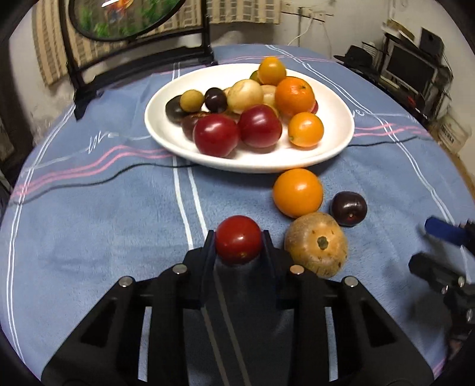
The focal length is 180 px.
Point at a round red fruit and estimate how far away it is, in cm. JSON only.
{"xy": [238, 241], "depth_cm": 10.3}
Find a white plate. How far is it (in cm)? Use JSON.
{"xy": [334, 113], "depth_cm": 20.3}
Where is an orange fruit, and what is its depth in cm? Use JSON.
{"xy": [297, 192], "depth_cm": 11.7}
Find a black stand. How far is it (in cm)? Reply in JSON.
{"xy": [202, 55], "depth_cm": 35.5}
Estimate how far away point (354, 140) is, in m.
0.194
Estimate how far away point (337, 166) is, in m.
0.167
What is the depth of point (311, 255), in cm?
9.7
